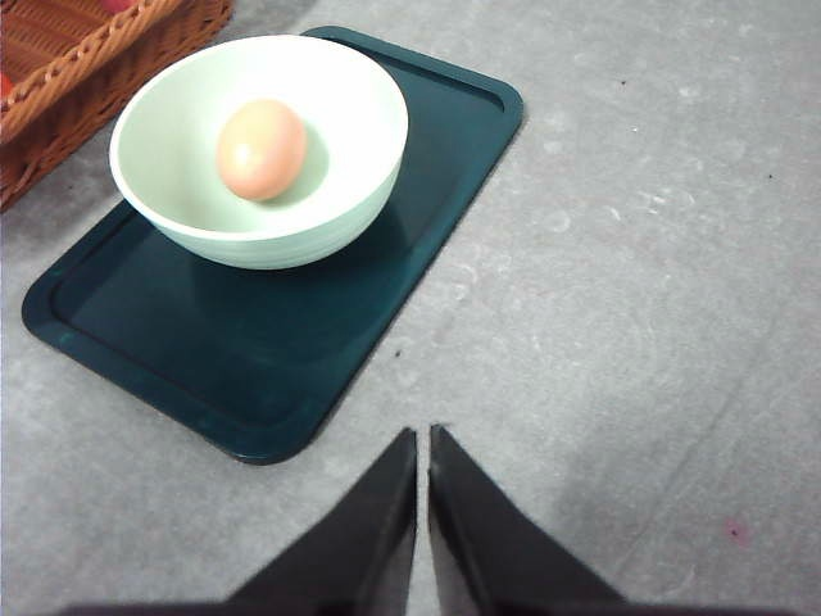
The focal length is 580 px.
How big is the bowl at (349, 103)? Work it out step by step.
Physical size ≈ 12.4 cm
Edges: (121, 113), (394, 182)
Apparent size = √((394 − 121)² + (182 − 113)²) = 282 px
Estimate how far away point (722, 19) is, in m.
0.407
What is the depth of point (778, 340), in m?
0.279
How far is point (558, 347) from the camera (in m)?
0.277
